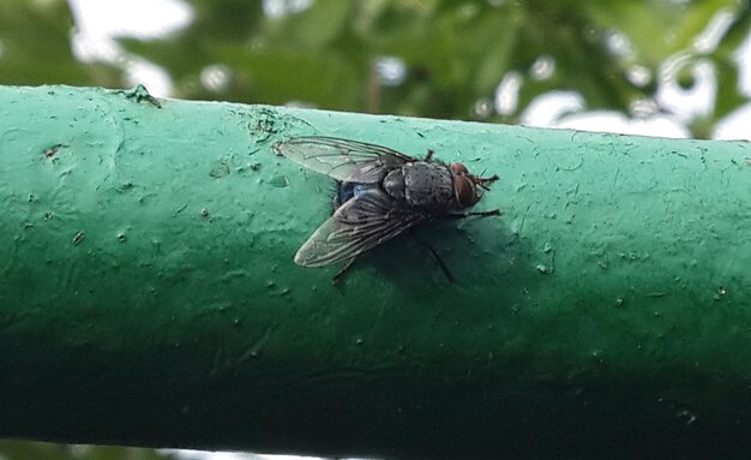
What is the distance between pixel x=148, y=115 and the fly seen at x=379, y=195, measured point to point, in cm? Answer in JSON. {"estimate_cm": 2}
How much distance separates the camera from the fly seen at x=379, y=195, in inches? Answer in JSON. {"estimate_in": 4}
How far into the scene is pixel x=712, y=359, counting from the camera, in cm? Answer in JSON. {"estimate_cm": 9}
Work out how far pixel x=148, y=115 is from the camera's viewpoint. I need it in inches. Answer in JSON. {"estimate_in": 4}
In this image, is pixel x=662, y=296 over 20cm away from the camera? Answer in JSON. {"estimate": false}
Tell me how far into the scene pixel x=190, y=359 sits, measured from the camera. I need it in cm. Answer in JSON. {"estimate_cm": 9}
